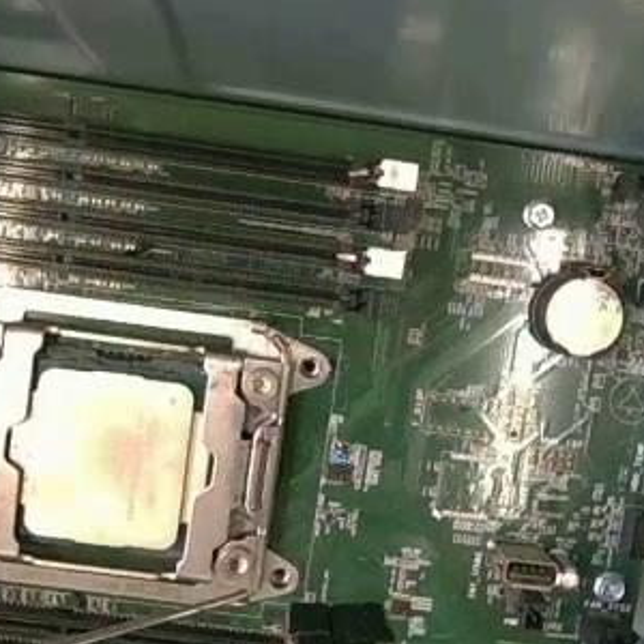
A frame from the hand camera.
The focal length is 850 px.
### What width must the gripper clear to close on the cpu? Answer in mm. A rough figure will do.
46

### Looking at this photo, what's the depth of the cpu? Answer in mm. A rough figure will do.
213

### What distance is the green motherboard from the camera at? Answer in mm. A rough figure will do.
225

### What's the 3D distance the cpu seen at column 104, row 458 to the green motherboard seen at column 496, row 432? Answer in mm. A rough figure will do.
102

